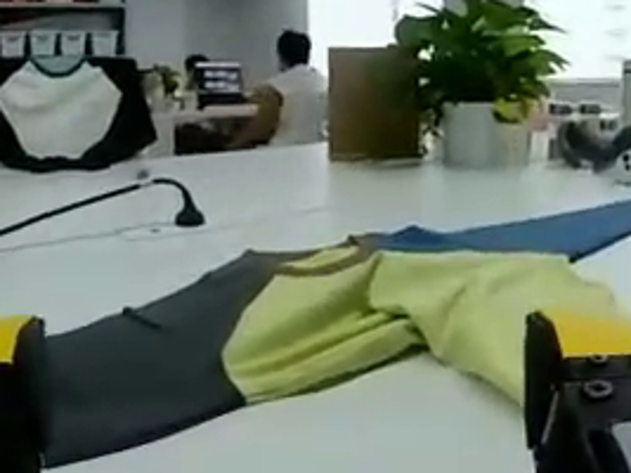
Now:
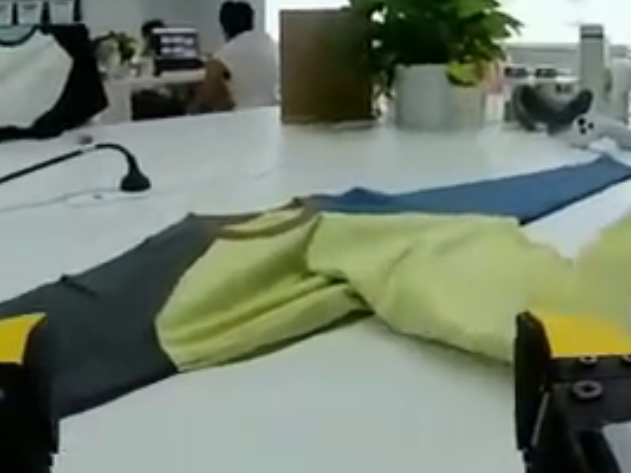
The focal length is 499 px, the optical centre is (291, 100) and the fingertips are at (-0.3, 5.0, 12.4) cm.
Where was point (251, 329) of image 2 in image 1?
[315, 364]
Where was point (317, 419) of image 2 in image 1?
[381, 449]
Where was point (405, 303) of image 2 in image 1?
[462, 341]
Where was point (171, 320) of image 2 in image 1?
[237, 353]
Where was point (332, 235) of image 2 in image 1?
[391, 272]
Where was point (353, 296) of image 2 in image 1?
[413, 331]
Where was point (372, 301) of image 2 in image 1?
[430, 337]
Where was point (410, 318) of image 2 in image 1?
[467, 355]
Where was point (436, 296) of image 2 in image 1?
[492, 334]
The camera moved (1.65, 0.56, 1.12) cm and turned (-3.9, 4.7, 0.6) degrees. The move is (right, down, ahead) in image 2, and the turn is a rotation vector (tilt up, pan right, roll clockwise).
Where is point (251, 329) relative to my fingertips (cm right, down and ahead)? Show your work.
In image 1: (315, 364)
Lens distortion: too large to triangulate
Depth by eye ≈ 25.7 cm
Right of the camera ≈ -2.2 cm
Down from the camera ≈ 12.8 cm
From the fingertips = (right, down, depth) - fingertips = (-2.2, 12.8, 25.7) - (-0.3, 5.0, 12.4) = (-1.9, 7.8, 13.3) cm
Between the fingers? no
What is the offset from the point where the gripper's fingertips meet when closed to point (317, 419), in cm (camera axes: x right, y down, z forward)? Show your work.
In image 1: (381, 449)
Lens distortion: too large to triangulate
Depth by eye ≈ 19.2 cm
Right of the camera ≈ 1.2 cm
Down from the camera ≈ 14.4 cm
From the fingertips = (right, down, depth) - fingertips = (1.2, 14.4, 19.2) - (-0.3, 5.0, 12.4) = (1.5, 9.4, 6.8) cm
Between the fingers? no
